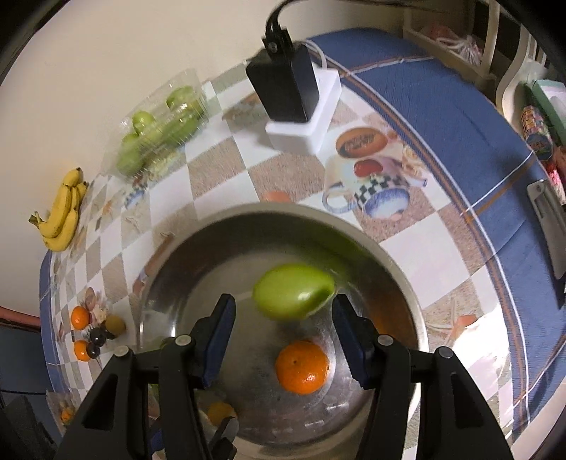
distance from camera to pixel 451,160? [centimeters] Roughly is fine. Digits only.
15
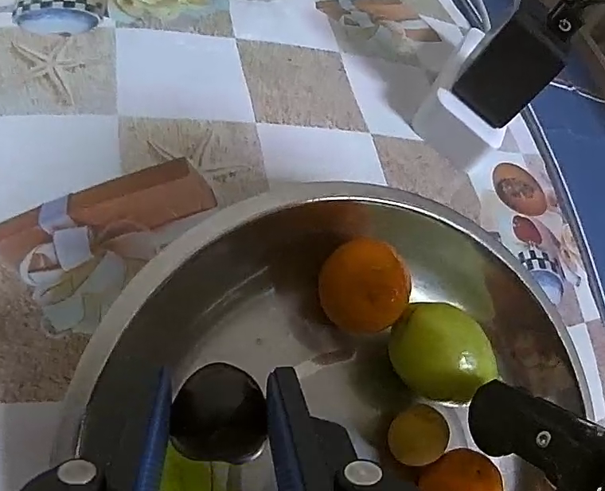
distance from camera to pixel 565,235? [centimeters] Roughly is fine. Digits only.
30
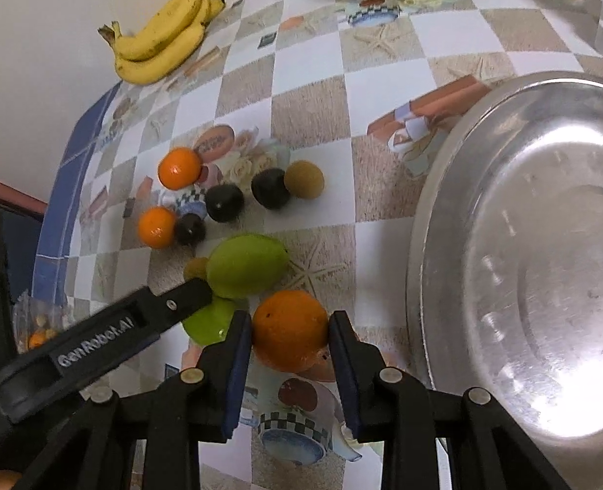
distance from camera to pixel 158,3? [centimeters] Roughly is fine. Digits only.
33
